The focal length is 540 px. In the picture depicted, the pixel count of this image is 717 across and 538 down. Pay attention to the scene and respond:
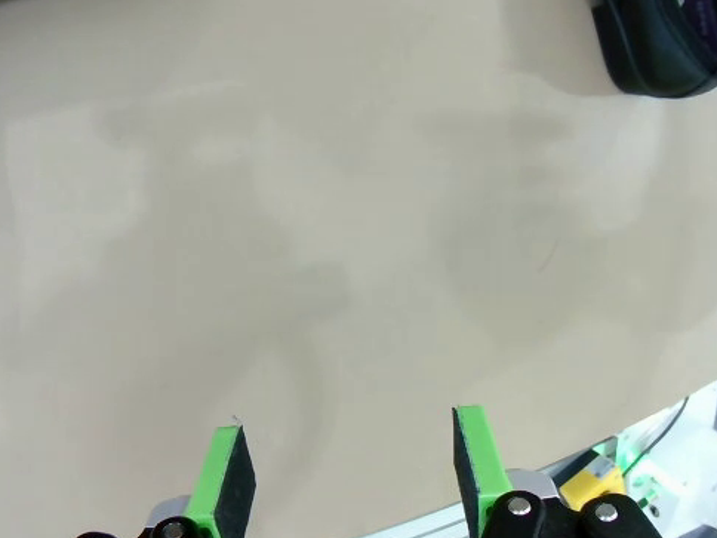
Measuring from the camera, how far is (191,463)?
308mm

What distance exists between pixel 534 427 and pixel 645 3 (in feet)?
1.068

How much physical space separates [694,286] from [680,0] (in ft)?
0.875

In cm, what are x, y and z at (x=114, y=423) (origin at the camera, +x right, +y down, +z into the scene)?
(-14.4, 9.0, 28.7)

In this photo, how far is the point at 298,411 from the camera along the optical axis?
32.7 centimetres

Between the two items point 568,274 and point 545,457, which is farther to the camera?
point 545,457

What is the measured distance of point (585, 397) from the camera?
41.5 cm

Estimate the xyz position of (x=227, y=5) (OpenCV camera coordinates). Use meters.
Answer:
(-0.071, -0.146, 0.267)

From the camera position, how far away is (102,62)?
0.820 feet

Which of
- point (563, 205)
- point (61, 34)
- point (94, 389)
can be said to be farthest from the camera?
point (563, 205)

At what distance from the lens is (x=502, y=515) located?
0.090 metres

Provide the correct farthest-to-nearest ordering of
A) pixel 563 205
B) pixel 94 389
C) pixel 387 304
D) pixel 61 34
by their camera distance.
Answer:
pixel 563 205 → pixel 387 304 → pixel 94 389 → pixel 61 34

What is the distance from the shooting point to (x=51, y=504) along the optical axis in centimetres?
28.0

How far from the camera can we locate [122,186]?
26.7 centimetres

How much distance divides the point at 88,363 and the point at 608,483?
584 millimetres

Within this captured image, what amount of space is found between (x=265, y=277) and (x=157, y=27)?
154 mm

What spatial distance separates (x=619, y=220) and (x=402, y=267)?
0.193 meters

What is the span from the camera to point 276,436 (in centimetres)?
32.4

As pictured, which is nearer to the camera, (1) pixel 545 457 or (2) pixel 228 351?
(2) pixel 228 351

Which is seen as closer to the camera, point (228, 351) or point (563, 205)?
point (228, 351)

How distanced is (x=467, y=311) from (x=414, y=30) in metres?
0.185

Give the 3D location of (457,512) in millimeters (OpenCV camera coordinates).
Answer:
(115, 277, 567)

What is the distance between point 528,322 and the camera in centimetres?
37.6
